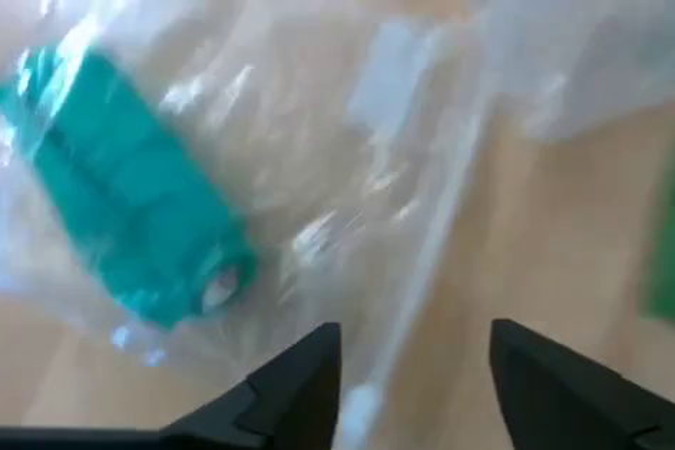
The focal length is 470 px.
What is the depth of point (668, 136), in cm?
16.4
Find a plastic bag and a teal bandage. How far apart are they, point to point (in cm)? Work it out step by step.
Plastic bag: at (596, 58), depth ≈ 17.1 cm
Teal bandage: at (151, 221), depth ≈ 15.1 cm
Difference in the image plane ≈ 16.8 cm
Depth difference = 17.1 − 15.1 = 2.0 cm
Distance = √(difference in the image plane² + depth difference²) = √(16.8² + 2.0²) = 16.9 cm
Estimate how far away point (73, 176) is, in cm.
15.4
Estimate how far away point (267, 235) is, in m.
0.178
